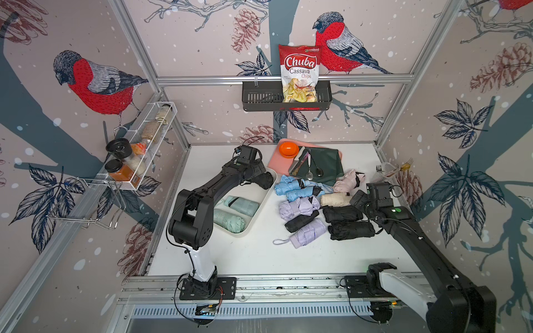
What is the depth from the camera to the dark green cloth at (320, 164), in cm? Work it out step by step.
Edges: (299, 158), (342, 170)
True size ≈ 24.0 cm
Apparent size = sqrt((342 - 299)^2 + (170 - 158)^2) = 45 px
Focal length ≈ 200 px
Depth = focal length * true size / apparent size = 200 * 24.0 / 45 = 106.7 cm
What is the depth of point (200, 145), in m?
1.257
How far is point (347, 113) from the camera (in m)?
1.150
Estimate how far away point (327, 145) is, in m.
1.227
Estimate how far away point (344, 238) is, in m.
0.842
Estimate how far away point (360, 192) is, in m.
0.779
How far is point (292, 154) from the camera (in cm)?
111.9
